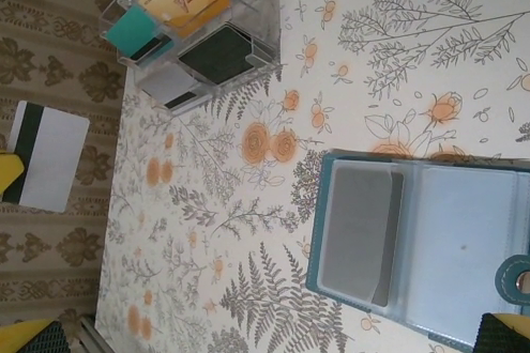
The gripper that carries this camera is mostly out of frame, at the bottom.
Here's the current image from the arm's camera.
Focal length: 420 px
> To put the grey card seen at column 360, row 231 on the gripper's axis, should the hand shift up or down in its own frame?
down
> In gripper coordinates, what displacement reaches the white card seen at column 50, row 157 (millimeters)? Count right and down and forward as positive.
(-178, 59, 251)
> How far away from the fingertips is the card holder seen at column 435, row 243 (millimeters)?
176
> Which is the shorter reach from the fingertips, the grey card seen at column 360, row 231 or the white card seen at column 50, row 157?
grey card
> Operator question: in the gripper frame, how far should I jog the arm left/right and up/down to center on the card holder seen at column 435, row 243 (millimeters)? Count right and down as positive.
(97, 65)
